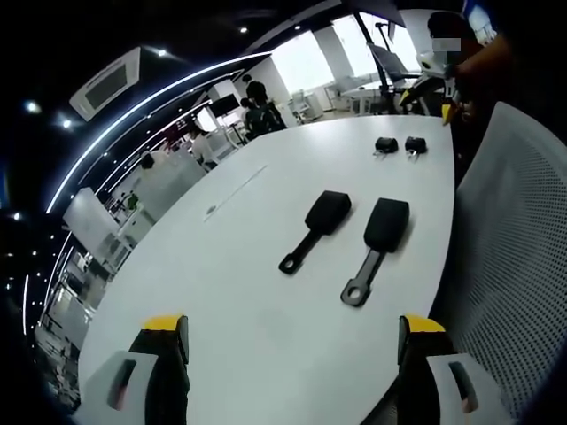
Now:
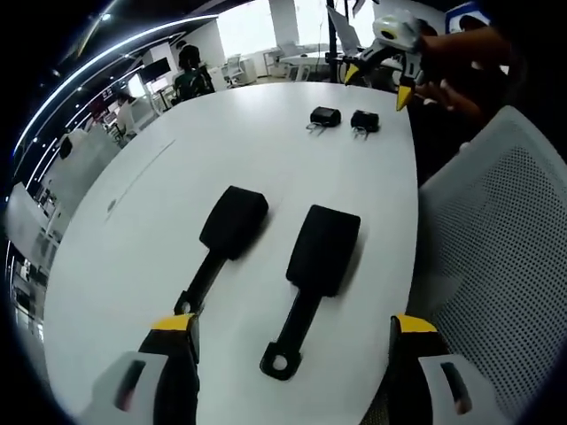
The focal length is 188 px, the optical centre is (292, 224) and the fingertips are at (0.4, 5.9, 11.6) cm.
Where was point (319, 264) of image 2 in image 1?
[383, 229]
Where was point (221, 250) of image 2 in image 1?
[320, 227]
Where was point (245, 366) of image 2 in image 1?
[330, 298]
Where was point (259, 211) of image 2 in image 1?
[345, 205]
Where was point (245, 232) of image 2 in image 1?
[336, 218]
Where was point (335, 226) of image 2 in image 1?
[393, 209]
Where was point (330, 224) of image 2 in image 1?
[390, 208]
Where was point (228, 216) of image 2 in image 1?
[325, 207]
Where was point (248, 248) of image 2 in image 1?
[337, 228]
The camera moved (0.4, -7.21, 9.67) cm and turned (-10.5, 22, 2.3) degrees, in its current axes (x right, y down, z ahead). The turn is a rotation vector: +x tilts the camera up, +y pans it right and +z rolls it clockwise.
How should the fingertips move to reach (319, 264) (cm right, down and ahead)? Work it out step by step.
Match in image 1: (383, 229)
Lens distortion: small
Without the rotation = (383, 229) rotated by (10.5, -22, -2.3) degrees = (304, 193)
Disparity in y = 193 - 264 = -71 px
Pixels from centre = 193 - 224 = -31 px
Depth = (focal length * move down - pixels from centre * move ahead) / disparity = (188 * (-7.21) - (-31) * 9.67) / (-71) = (-1355.48 - (-299.77)) / (-71) = -1055.71 / (-71) = 14.9 cm
Right of the camera = (x - centre x) * depth / focal length = (319 - 292) * 14.9 / 188 = 2.1 cm
Down from the camera = (y - centre y) * depth / focal length = (264 - 224) * 14.9 / 188 = 3.2 cm
Offset = (right, down, depth) - fingertips = (2.1, 3.2, 14.9) - (0.4, 5.9, 11.6) = (1.7, -2.7, 3.3) cm
Would the fingertips close on that exact spot? no
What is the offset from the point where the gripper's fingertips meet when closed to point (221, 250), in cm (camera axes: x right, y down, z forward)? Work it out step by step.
Match in image 1: (320, 227)
Lens distortion: small
Without the rotation = (320, 227) rotated by (10.5, -22, -2.3) degrees = (246, 192)
Disparity in y = 192 - 250 = -58 px
Pixels from centre = 192 - 224 = -32 px
Depth = (focal length * move down - pixels from centre * move ahead) / disparity = (188 * (-7.21) - (-32) * 9.67) / (-58) = (-1355.48 - (-309.44)) / (-58) = -1046.04 / (-58) = 18.0 cm
Right of the camera ~ -7.2 cm
Down from the camera ~ 2.6 cm
Offset = (right, down, depth) - fingertips = (-7.2, 2.6, 18.0) - (0.4, 5.9, 11.6) = (-7.6, -3.3, 6.4) cm
Would the fingertips close on that exact spot? no
